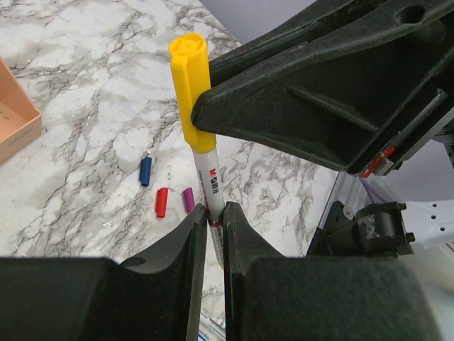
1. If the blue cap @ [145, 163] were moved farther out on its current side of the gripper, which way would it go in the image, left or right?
Left.
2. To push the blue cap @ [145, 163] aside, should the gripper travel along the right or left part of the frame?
Left.
